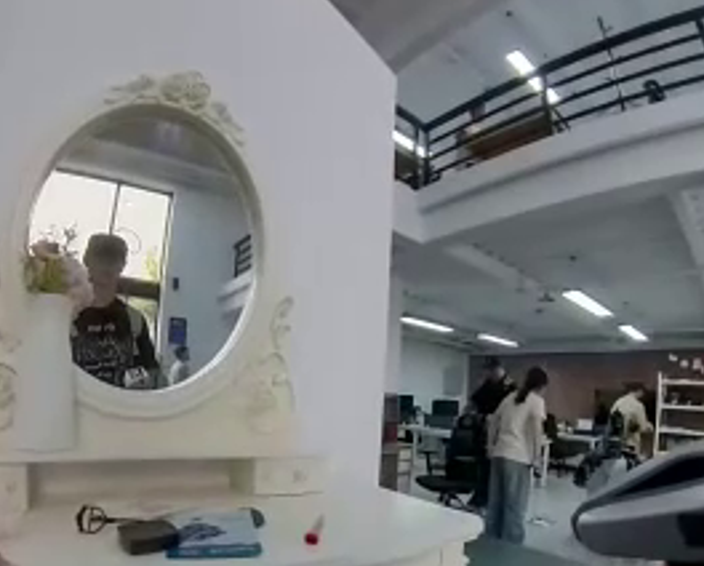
Operator: What is the distance between the camera and the surface at column 649, row 132?
Robot: The surface at column 649, row 132 has a depth from the camera of 89.0 in.
Operator: Estimate the distance from the camera to the surface at column 353, row 503.
Robot: Relative to the camera, the surface at column 353, row 503 sits at a depth of 26.0 in.
Operator: How far from the camera would you say the surface at column 521, row 233 is?
Robot: From the look of it, the surface at column 521, row 233 is 141.0 in from the camera.
Operator: closer to camera: the surface at column 25, row 297 or the surface at column 284, row 281?
Robot: Checking the surface at column 25, row 297 against the surface at column 284, row 281, the one with less depth is the surface at column 25, row 297.
Operator: How much is the distance from the surface at column 25, row 297 to the surface at column 521, row 233?
Robot: The surface at column 521, row 233 lies at a distance from the surface at column 25, row 297 of about 144.5 in.
Operator: distance from camera to the surface at column 4, row 319?
Robot: The surface at column 4, row 319 lies at roughly 21.8 in from the camera.
Operator: Taking depth into account, what's the distance between the surface at column 284, row 319 and the surface at column 353, row 503?
Robot: A straight line from the surface at column 284, row 319 to the surface at column 353, row 503 would be 17.0 in long.
